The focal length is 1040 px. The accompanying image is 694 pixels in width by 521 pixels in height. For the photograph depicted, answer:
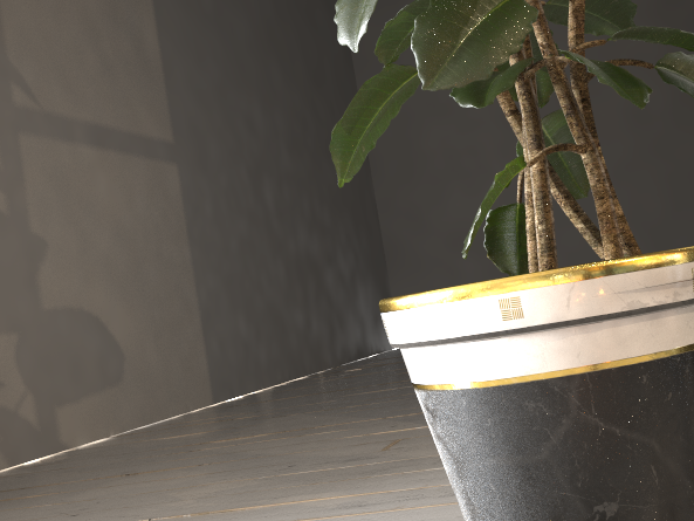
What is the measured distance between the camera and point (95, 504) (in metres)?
2.11

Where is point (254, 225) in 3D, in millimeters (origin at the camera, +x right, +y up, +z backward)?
(-478, 183, -5390)

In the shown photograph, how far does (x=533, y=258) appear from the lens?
105cm

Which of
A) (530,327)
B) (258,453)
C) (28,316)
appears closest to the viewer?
(530,327)

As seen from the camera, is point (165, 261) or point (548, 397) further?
point (165, 261)

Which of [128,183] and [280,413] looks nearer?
[280,413]

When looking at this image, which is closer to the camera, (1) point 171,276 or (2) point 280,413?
(2) point 280,413

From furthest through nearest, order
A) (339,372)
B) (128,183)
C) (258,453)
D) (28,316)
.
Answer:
1. (339,372)
2. (128,183)
3. (28,316)
4. (258,453)

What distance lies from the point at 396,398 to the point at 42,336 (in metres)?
1.19

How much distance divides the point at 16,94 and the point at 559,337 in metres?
3.06

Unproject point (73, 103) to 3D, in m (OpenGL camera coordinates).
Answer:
(-1.02, 0.59, -3.90)

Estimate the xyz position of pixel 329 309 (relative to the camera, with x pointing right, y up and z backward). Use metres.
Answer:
(-0.11, -0.30, -6.30)

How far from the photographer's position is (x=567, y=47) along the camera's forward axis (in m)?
7.33

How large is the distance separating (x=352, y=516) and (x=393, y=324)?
611 mm

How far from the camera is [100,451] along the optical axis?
326 centimetres

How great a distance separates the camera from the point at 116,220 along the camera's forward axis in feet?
13.3

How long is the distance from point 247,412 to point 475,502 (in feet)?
9.56

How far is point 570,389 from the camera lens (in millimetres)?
869

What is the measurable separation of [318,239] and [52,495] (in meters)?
4.07

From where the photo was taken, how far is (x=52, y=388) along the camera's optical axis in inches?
137

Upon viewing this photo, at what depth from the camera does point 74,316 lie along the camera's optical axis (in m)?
3.67

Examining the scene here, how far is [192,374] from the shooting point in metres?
4.45

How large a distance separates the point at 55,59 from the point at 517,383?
330 cm
